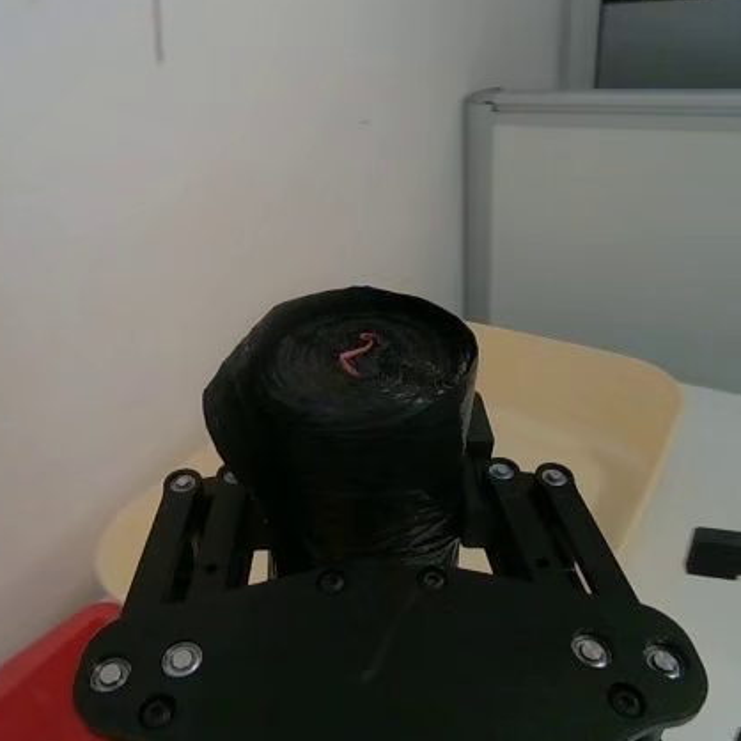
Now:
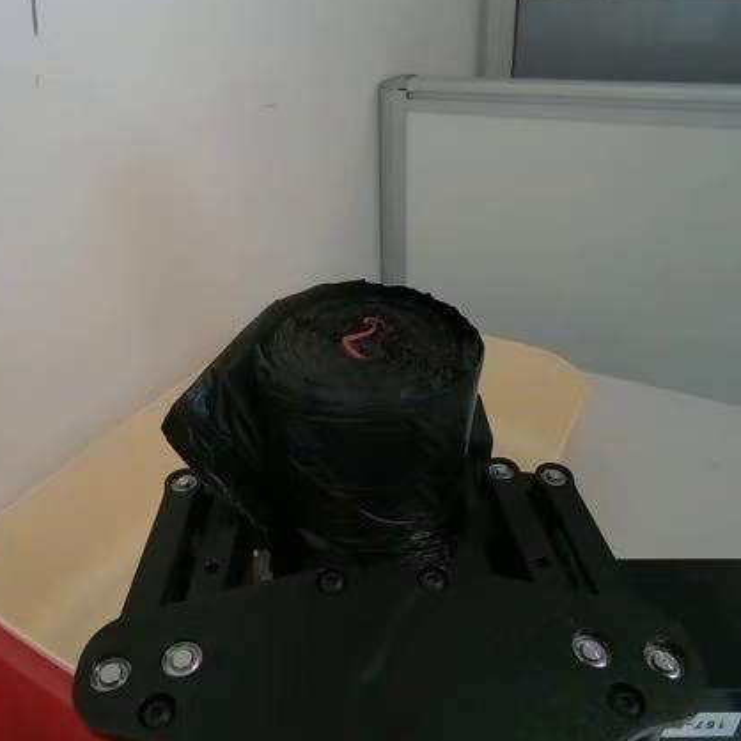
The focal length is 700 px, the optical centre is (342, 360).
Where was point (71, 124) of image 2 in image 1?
[187, 148]
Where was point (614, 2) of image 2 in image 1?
[703, 8]
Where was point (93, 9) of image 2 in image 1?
[208, 41]
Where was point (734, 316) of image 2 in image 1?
out of view
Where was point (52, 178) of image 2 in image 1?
[169, 198]
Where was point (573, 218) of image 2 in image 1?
[662, 227]
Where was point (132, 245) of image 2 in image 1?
[236, 259]
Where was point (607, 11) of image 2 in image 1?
[696, 17]
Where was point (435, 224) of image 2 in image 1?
[519, 234]
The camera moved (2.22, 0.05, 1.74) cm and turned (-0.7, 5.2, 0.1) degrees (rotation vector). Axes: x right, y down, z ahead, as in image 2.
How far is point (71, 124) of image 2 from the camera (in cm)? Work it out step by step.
Match in image 1: (187, 148)
Lens distortion: small
Corrected for the turn = (187, 148) rotated by (0.7, -5.2, -0.1) degrees = (118, 134)
Disparity in x = 118 - 71 = 47 px
Pixels from centre = 118 - 342 = -224 px
Depth = (focal length × move right - pixels from centre × move ahead) / disparity = (700 × 2.22 - (-224) × 1.74) / 47 = (1554 - (-389.76)) / 47 = 1943.76 / 47 = 41.4 cm
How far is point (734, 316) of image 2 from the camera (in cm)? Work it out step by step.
Match in image 1: out of view, so can't triangulate
Estimated depth ≈ 62.2 cm
